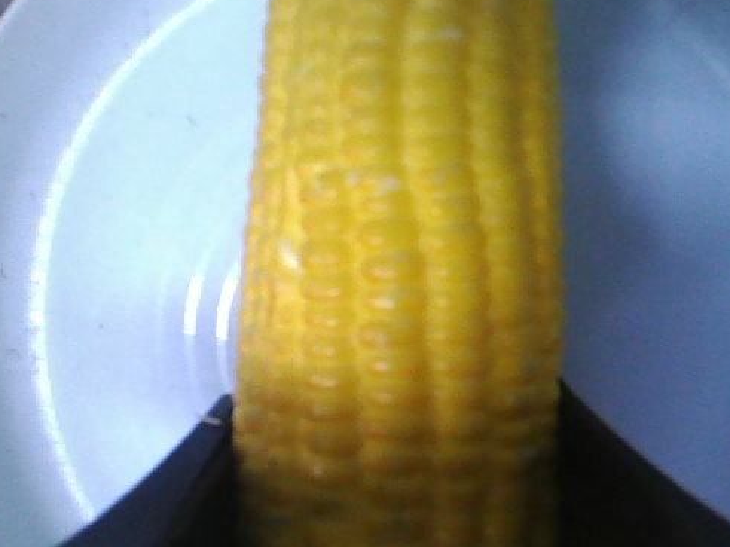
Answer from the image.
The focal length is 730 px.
In the gripper's forward direction, the gap from the tips to the plate at [81, 210] measures 1.7 in.
The gap between the jaw tips and the corn at [397, 363] is about 1.4 in.
The alignment correction needed for the plate at [81, 210] in the gripper's own frame is 2.5 in left and 1.0 in up.
